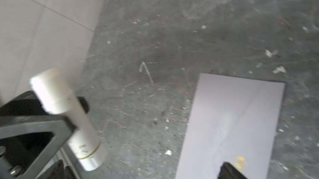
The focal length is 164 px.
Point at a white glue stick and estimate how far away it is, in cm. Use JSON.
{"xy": [81, 128], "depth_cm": 14.4}
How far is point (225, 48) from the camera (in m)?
0.257
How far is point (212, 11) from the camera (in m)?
0.291
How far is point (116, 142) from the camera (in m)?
0.390
